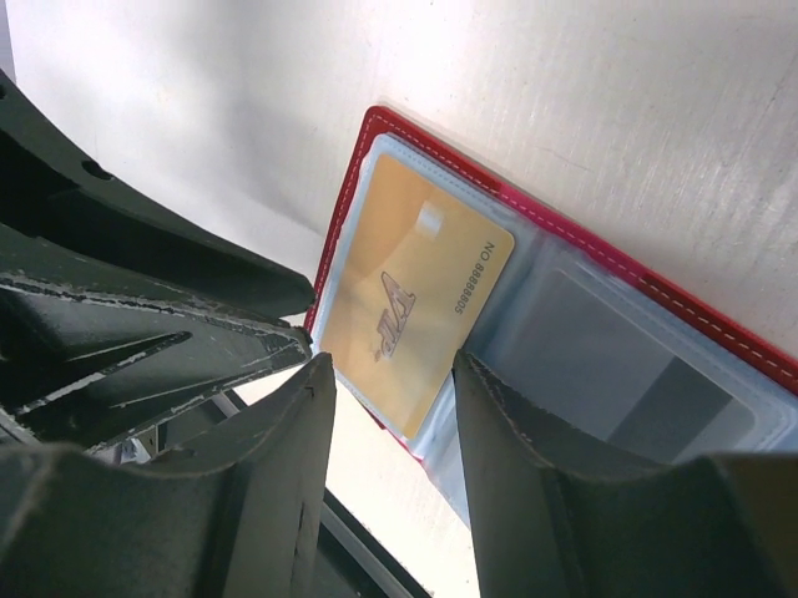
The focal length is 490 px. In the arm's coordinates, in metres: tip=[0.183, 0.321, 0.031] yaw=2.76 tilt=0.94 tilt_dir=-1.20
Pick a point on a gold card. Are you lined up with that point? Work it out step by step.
Gold card: pixel (428, 258)
Spot straight below the gripper: (428, 350)
Offset right in the image ~ -0.002 m
Offset up in the image ~ 0.031 m
Image right, in the arm's axes = (cos(yaw), sin(yaw)) = (cos(2.76), sin(2.76)) = (-0.928, 0.372)
Image up, in the arm's axes = (-sin(yaw), cos(yaw)) = (-0.372, -0.928)
Move = offset right * image right + offset up * image up = -0.002 * (-0.928, 0.372) + 0.031 * (-0.372, -0.928) = (-0.010, -0.030) m
Goal = tip + move = (0.183, 0.321) + (-0.010, -0.030) = (0.173, 0.291) m
Length of the move = sqrt((-0.010)**2 + (-0.030)**2) = 0.032 m
Lined up (within 0.02 m)? 0.032 >= 0.02, so no
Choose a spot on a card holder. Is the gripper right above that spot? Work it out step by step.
Card holder: pixel (589, 333)
Spot straight below the gripper: (428, 350)
Offset right in the image ~ 0.052 m
Offset up in the image ~ 0.016 m
Image right, in the arm's axes = (cos(yaw), sin(yaw)) = (cos(2.76), sin(2.76)) = (-0.928, 0.372)
Image up, in the arm's axes = (-sin(yaw), cos(yaw)) = (-0.372, -0.928)
Move = offset right * image right + offset up * image up = 0.052 * (-0.928, 0.372) + 0.016 * (-0.372, -0.928) = (-0.054, 0.004) m
Goal = tip + move = (0.183, 0.321) + (-0.054, 0.004) = (0.129, 0.325) m
Length of the move = sqrt((-0.054)**2 + 0.004**2) = 0.054 m
Lined up (within 0.02 m)? 0.054 >= 0.02, so no
